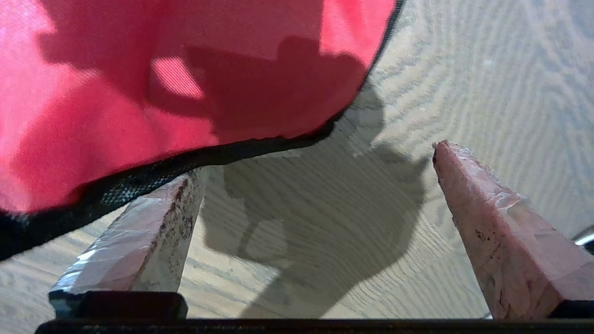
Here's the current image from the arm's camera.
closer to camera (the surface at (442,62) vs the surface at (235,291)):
the surface at (442,62)
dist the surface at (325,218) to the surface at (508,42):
185 millimetres
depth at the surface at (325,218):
253 millimetres
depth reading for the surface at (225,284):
272 millimetres
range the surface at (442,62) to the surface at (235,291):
256 millimetres
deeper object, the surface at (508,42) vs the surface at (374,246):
the surface at (374,246)
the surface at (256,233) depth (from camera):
247 millimetres
